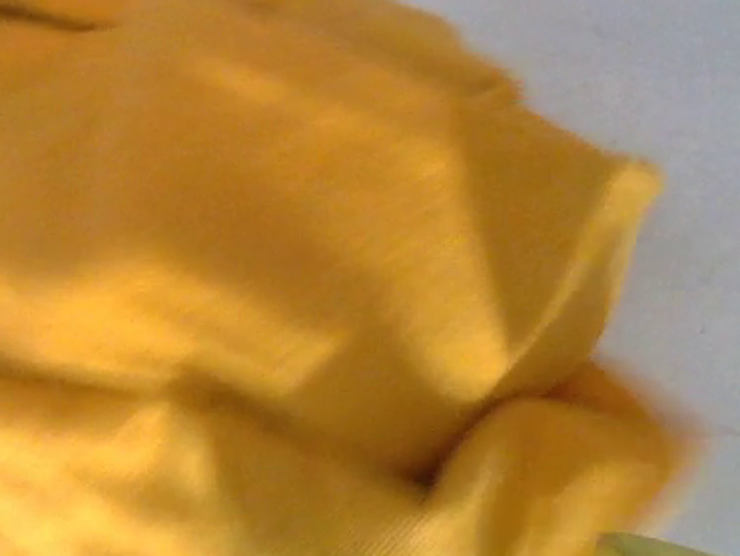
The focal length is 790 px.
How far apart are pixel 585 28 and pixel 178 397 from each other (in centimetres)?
12.6

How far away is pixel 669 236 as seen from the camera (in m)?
0.18

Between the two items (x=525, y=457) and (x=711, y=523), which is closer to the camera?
(x=525, y=457)

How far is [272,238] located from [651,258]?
109 mm

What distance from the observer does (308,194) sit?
10.0 centimetres

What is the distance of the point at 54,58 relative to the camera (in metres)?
0.13

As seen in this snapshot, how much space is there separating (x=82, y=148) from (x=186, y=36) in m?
0.02

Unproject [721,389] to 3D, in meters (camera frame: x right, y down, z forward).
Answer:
(0.076, 0.024, 0.179)

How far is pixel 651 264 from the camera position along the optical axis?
18.0cm

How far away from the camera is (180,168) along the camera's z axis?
102 mm

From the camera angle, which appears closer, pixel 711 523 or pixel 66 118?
pixel 66 118

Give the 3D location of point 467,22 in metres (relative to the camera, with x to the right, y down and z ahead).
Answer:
(0.022, -0.058, 0.184)

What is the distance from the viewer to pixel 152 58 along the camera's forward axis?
10.5 cm

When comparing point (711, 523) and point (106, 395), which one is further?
point (711, 523)

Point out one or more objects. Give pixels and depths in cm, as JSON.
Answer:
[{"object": "t-shirt", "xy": [186, 351], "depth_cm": 10.6}]

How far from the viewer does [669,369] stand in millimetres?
180

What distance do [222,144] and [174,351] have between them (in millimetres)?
29

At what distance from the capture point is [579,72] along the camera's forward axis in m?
0.18
